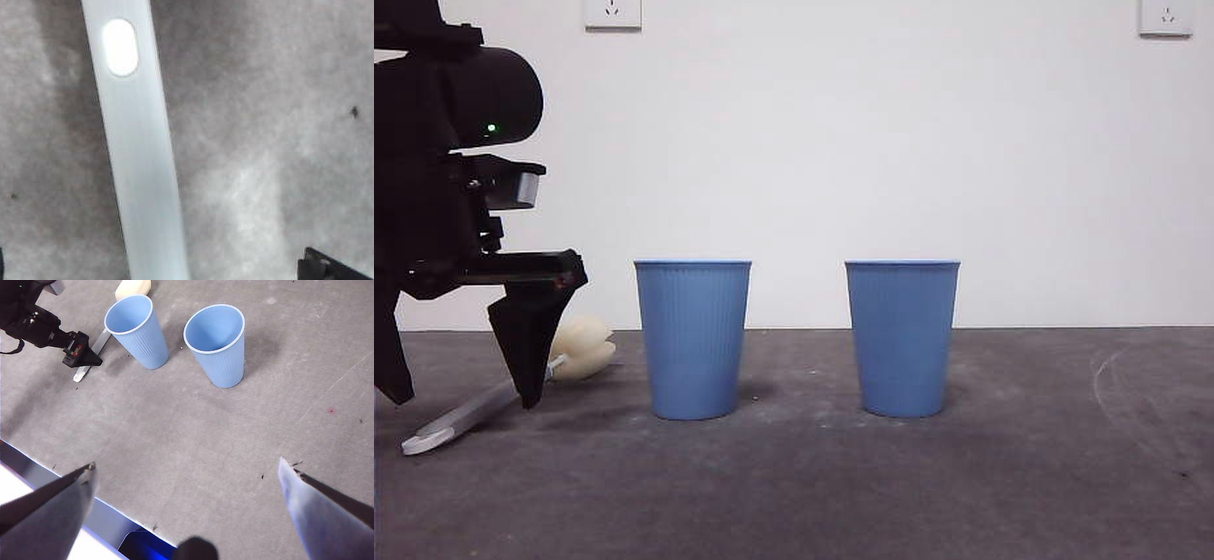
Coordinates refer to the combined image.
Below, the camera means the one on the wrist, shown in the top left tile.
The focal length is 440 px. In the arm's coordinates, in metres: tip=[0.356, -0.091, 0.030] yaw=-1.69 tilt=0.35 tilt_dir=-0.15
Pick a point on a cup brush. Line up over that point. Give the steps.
Cup brush: pixel (137, 186)
Going straight down, the gripper lands at: (153, 262)
Error right in the picture ≈ -0.005 m
Error up in the picture ≈ 0.025 m
Picture right, in the arm's axes = (cos(yaw), sin(yaw)) = (cos(-1.69), sin(-1.69)) = (-0.119, -0.993)
Picture up, in the arm's axes = (-sin(yaw), cos(yaw)) = (0.993, -0.119)
Move = error right × picture right + error up × picture up = -0.005 × (-0.119, -0.993) + 0.025 × (0.993, -0.119) = (0.025, 0.002) m
Goal = tip + move = (0.356, -0.091) + (0.025, 0.002) = (0.381, -0.089) m
Length of the move = √(0.025² + 0.002²) = 0.025 m
Already lined up (within 0.02 m)? 0.025 ≥ 0.02, so no
